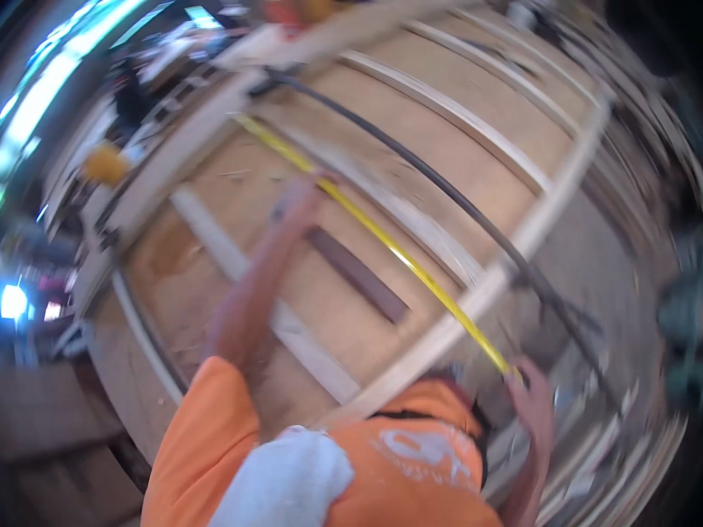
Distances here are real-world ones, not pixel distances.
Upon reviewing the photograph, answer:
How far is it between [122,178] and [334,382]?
1038 millimetres

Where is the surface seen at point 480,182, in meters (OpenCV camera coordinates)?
(0.277, -0.174, 0.512)

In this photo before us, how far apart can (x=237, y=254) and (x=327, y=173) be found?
238mm

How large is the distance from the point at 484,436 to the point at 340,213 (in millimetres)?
552

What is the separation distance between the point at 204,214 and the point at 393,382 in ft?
1.69

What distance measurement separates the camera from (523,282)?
41.0cm

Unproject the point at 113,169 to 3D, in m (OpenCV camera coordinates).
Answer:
(-0.911, -0.392, 0.697)

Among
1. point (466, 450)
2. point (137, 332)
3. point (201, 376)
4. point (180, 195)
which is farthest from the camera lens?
point (180, 195)

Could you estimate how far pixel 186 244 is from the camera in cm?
53.3

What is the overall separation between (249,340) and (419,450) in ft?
0.95

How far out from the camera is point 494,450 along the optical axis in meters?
0.96

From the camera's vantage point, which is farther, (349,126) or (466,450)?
(349,126)

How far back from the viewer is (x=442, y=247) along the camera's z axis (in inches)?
17.87

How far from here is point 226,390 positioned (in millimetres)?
265

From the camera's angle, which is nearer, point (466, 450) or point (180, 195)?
point (466, 450)

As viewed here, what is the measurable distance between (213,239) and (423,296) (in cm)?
43.9

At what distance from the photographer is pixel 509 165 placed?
498 mm

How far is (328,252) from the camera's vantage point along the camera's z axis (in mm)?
497

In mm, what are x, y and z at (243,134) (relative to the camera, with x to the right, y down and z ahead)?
(-254, -318, 565)

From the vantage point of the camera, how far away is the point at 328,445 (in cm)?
19.7

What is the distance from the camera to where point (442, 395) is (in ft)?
1.53

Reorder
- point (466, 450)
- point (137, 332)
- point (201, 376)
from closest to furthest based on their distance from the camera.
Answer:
point (201, 376) → point (466, 450) → point (137, 332)

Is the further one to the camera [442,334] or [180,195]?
[180,195]
